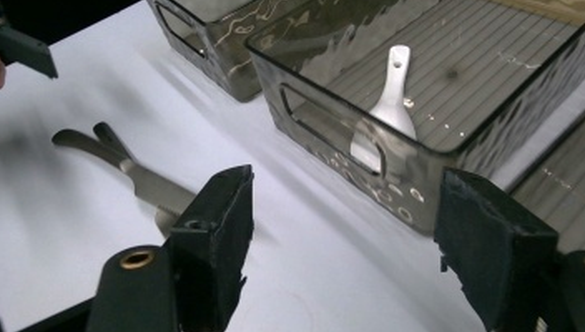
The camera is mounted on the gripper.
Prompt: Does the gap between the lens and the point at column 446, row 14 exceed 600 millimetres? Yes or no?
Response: No.

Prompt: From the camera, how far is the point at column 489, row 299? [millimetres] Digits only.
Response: 74

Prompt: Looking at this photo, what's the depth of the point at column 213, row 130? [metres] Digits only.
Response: 0.302

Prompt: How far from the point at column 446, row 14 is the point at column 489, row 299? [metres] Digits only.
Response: 0.328

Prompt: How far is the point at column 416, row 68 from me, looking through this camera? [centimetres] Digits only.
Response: 29.4

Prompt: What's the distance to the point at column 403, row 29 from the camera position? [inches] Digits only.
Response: 13.1

